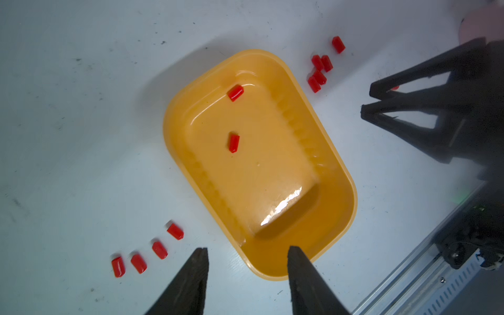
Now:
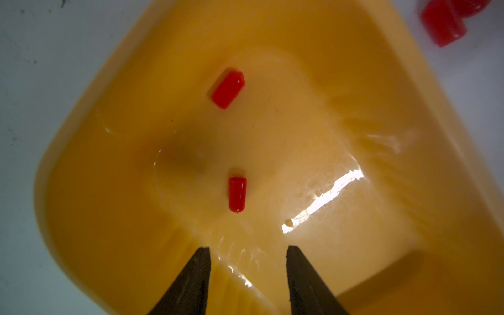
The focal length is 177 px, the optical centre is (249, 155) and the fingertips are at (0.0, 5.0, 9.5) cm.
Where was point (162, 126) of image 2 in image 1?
[203, 103]
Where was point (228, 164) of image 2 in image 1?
[230, 129]
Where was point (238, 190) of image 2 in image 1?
[235, 141]
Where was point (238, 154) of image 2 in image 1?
[236, 124]
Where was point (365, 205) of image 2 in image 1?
[292, 153]
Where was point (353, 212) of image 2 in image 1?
[288, 158]
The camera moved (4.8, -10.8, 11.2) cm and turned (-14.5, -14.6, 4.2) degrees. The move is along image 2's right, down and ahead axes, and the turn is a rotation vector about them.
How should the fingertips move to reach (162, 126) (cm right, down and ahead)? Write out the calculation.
In image 1: (203, 103)
Lens distortion: small
Without the rotation = (203, 103) rotated by (14.5, 14.6, -4.2) degrees = (241, 54)
Shift in x = 241 - 162 = 79 px
Pixels from centre = 241 - 249 = -8 px
Depth = (focal length * move right - pixels from centre * move ahead) / shift = (177 * 4.8 - (-8) * 11.2) / 79 = (849.6 - (-89.6)) / 79 = 939.2 / 79 = 11.9 cm
Right of the camera ~ -5.8 cm
Down from the camera ~ -1.8 cm
Offset = (right, down, depth) - fingertips = (-5.8, -1.8, 11.9) - (0.0, 5.0, 9.5) = (-5.8, -6.8, 2.4) cm
If I closed now, would that point be between the fingertips? no
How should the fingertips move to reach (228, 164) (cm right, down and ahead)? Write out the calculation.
In image 1: (230, 129)
Lens distortion: small
Without the rotation = (230, 129) rotated by (14.5, 14.6, -4.2) degrees = (272, 80)
Shift in y = 80 - 164 = -84 px
Pixels from centre = 80 - 155 = -75 px
Depth = (focal length * move down - pixels from centre * move ahead) / shift = (177 * (-10.8) - (-75) * 11.2) / (-84) = (-1911.6 - (-840)) / (-84) = -1071.6 / (-84) = 12.8 cm
Right of the camera = (x - centre x) * depth / focal length = (228 - 249) * 12.8 / 177 = -1.5 cm
Down from the camera = (y - centre y) * depth / focal length = (164 - 155) * 12.8 / 177 = 0.7 cm
Offset = (right, down, depth) - fingertips = (-1.5, 0.7, 12.8) - (0.0, 5.0, 9.5) = (-1.5, -4.3, 3.3) cm
If I closed now, would that point be between the fingertips? no
